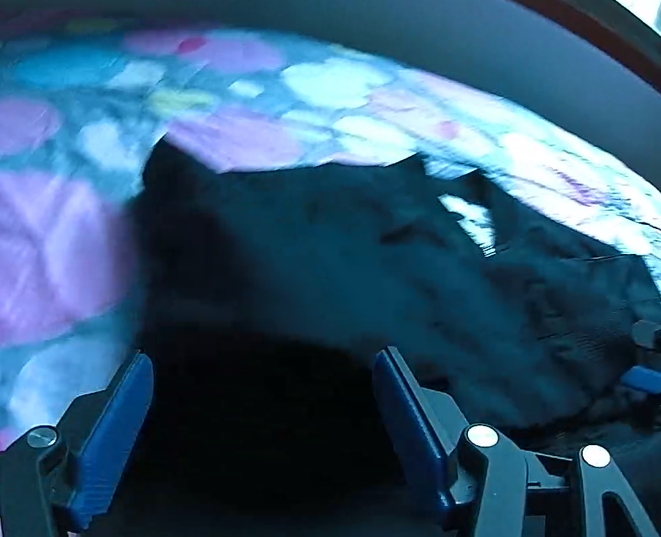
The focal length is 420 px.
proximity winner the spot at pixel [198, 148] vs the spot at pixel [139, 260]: the spot at pixel [139, 260]
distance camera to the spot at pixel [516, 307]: 31.4 cm
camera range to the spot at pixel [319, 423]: 18.4 cm
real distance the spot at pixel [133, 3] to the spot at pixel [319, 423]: 88.9 cm
